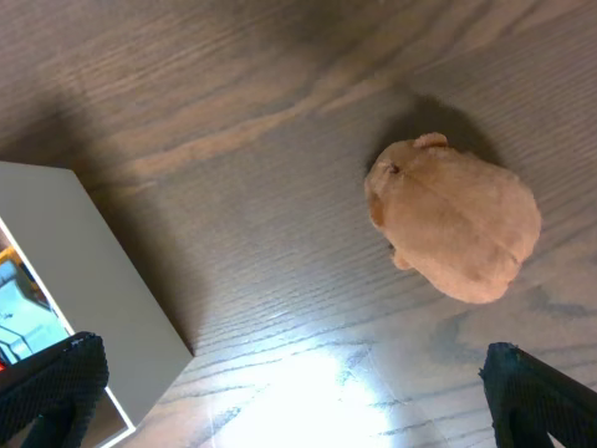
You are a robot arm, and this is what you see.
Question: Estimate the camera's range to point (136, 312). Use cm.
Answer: about 28.9 centimetres

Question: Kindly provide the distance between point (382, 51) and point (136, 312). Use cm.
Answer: about 26.4 centimetres

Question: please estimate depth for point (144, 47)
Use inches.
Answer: about 12.4 inches

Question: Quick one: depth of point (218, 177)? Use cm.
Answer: about 31.6 centimetres

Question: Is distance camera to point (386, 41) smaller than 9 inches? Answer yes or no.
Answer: no

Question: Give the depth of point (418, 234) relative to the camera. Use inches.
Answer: about 9.4 inches

